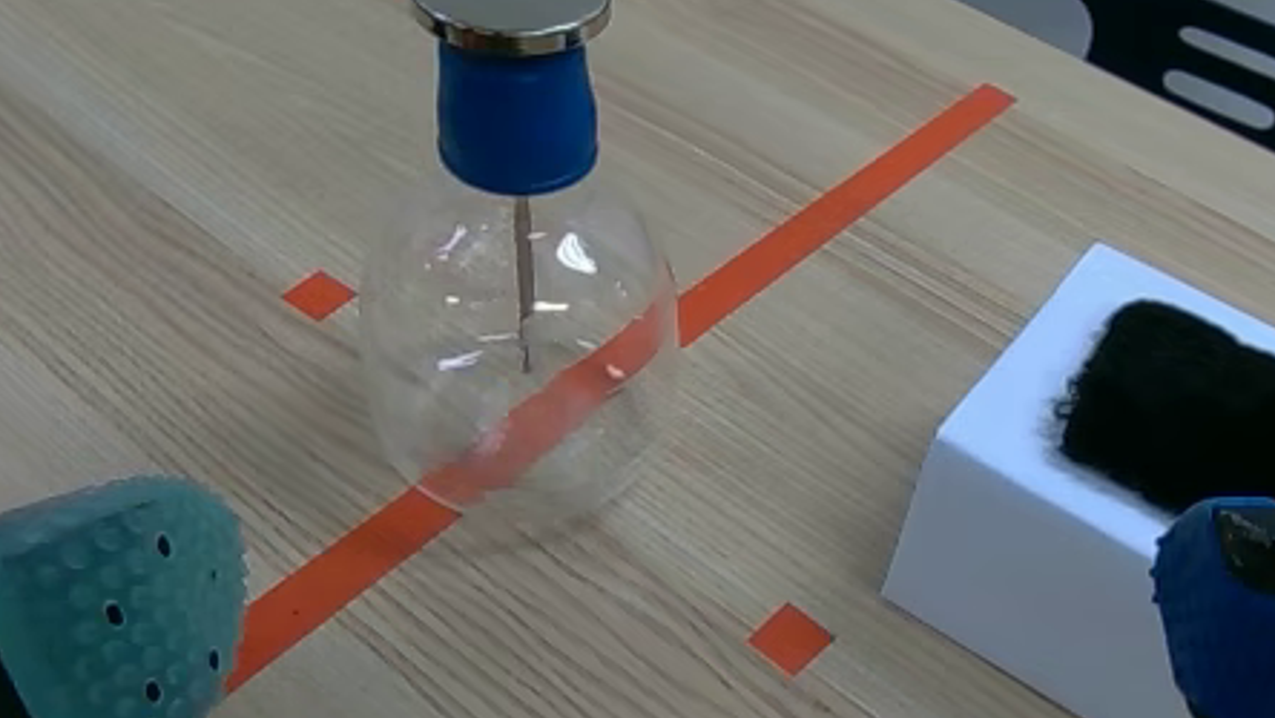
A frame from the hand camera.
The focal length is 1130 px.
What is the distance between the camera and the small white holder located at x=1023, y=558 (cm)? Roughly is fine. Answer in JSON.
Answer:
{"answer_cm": 30}
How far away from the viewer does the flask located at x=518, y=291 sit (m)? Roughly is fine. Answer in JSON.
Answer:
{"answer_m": 0.29}
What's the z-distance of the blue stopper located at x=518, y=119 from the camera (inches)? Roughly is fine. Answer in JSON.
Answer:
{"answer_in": 11}
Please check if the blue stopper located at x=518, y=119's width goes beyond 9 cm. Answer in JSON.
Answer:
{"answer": false}
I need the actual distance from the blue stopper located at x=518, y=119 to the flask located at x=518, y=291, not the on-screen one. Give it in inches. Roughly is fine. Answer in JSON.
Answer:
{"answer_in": 2}
